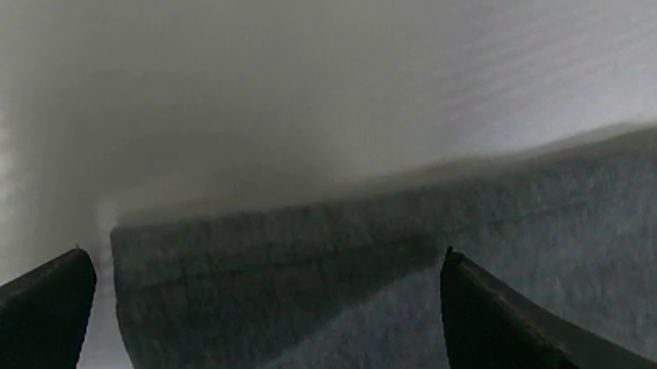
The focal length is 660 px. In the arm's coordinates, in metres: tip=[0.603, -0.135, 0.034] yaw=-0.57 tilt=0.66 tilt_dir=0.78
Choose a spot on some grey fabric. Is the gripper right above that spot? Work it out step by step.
Grey fabric: pixel (283, 335)
Where the gripper would land: (252, 235)
Offset right in the picture: about 0.008 m
Offset up in the picture: about -0.027 m
Picture right, in the arm's axes = (cos(yaw), sin(yaw)) = (cos(-0.57), sin(-0.57)) = (0.842, -0.540)
Picture up, in the arm's axes = (-sin(yaw), cos(yaw)) = (0.540, 0.842)
Move = offset right * picture right + offset up * picture up = 0.008 * (0.842, -0.540) + (-0.027) * (0.540, 0.842) = (-0.008, -0.027) m
New position = tip + move = (0.603, -0.135) + (-0.008, -0.027) = (0.595, -0.162) m
Distance to move = sqrt((-0.008)^2 + (-0.027)^2) = 0.028 m
Lined up (within 0.02 m)? 0.028 >= 0.02, so no
